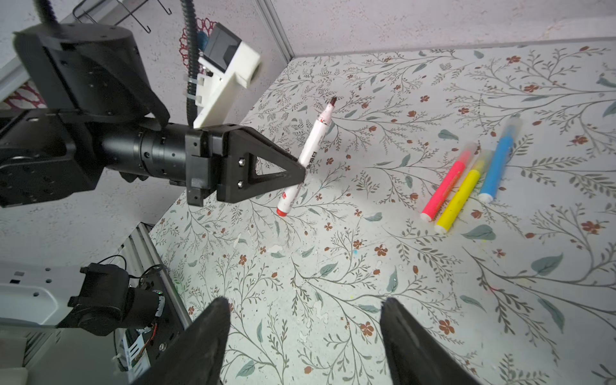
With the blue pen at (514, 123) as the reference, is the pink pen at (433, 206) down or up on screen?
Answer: down
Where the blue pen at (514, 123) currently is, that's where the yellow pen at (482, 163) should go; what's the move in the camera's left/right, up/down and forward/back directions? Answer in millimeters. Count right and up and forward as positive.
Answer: [+49, +54, +4]
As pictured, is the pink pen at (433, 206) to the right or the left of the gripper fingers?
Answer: right
